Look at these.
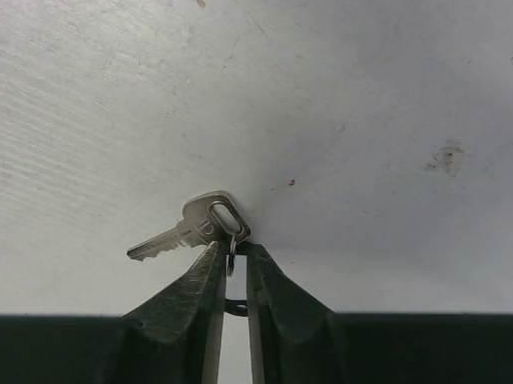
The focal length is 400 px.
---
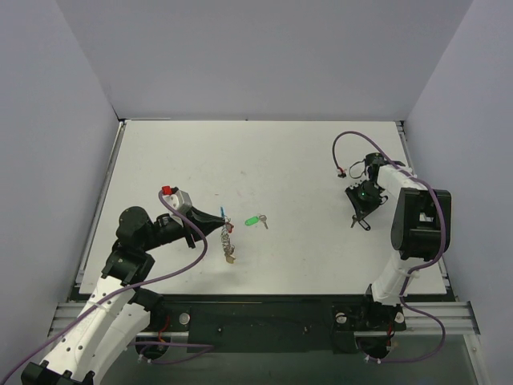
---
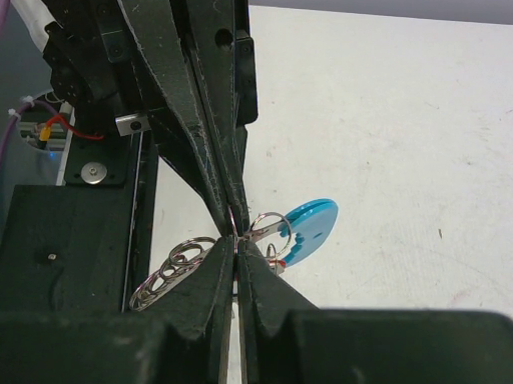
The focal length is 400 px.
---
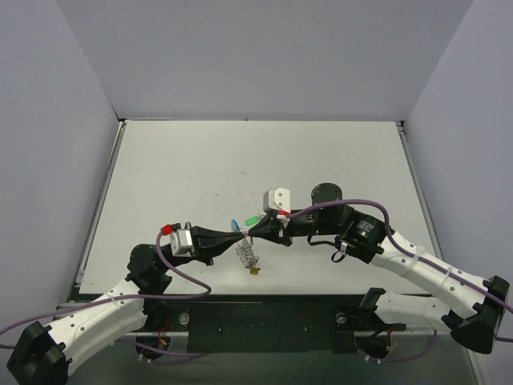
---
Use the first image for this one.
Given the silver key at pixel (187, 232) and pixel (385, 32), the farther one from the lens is the silver key at pixel (187, 232).
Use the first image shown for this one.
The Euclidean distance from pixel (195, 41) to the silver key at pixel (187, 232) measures 7.3 centimetres.
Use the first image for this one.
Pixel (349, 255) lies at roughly 16.1 centimetres from the camera.
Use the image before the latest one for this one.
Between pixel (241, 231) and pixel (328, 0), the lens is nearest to pixel (241, 231).
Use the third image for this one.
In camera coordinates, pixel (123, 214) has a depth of 44.5 centimetres.
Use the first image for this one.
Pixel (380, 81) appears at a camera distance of 11.5 centimetres.
